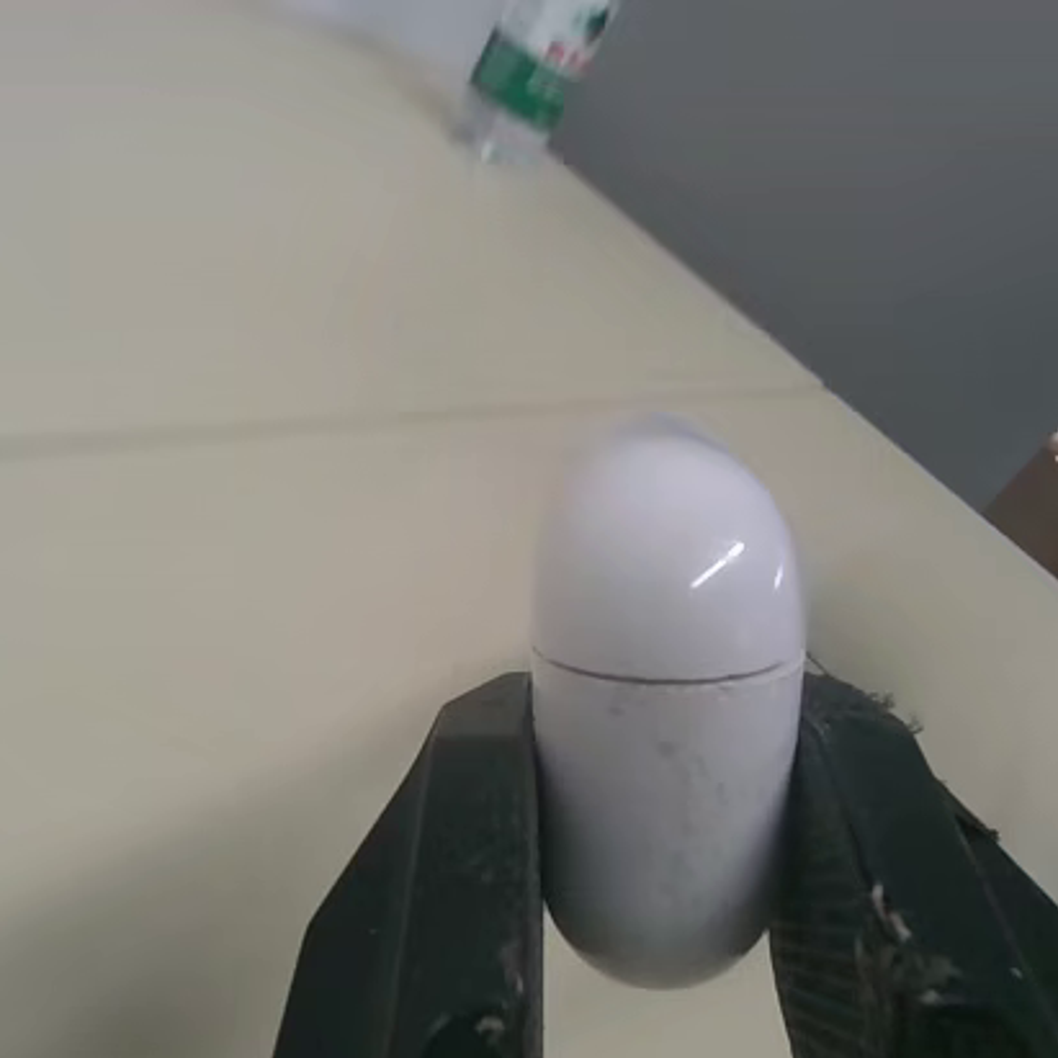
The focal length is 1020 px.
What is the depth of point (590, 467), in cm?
7.5
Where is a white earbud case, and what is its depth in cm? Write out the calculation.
Position in the image: (668, 621)
Edges: (534, 706), (799, 706)
Span in the image = 799 - 534 = 265 px
Actual span ~ 2.0 cm
Distance from the camera = focal length * actual span / span in the image = 1020 * 2.0 / 265 = 7.7 cm
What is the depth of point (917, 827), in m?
0.07
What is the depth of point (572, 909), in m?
0.08
